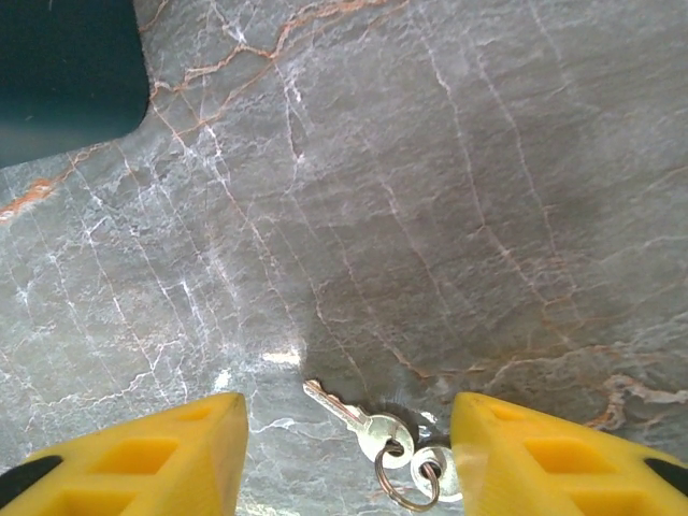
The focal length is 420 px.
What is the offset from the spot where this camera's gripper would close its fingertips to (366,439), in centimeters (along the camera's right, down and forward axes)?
(0.4, 1.0, 0.8)

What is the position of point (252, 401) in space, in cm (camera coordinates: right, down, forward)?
(-2.6, 3.9, 11.2)

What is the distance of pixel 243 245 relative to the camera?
104mm

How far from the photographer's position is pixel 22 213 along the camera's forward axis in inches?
5.12

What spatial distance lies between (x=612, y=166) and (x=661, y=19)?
24 millimetres

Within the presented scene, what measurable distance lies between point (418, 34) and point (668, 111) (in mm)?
46

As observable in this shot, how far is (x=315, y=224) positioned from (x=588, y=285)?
0.187ft

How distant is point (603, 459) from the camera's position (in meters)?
0.064

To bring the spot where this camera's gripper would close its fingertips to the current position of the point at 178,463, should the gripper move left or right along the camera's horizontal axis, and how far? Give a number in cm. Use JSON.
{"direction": "left", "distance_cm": 2.6}

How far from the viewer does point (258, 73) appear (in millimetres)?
94

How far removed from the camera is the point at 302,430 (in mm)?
108

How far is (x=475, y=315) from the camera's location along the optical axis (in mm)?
87

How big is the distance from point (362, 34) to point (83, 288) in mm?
109

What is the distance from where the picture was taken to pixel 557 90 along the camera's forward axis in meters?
0.075

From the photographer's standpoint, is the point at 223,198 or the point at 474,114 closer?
the point at 474,114

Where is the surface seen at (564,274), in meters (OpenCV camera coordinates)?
(0.041, 0.004, 0.080)

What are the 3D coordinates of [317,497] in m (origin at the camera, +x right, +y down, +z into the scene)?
(-0.008, 0.064, 0.110)

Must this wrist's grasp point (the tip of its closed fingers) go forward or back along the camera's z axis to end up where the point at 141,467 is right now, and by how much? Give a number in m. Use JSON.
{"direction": "back", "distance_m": 0.020}

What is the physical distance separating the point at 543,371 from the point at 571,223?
30 millimetres

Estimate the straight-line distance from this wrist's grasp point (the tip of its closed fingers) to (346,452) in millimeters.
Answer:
18

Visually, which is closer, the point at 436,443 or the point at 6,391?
the point at 436,443

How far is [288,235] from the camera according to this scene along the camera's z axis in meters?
0.099

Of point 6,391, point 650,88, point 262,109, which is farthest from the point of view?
point 6,391

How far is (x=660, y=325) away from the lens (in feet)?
0.249

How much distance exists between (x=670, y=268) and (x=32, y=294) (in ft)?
0.564

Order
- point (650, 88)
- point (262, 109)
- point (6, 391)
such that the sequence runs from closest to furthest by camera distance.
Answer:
point (650, 88)
point (262, 109)
point (6, 391)

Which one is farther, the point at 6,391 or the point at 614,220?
the point at 6,391
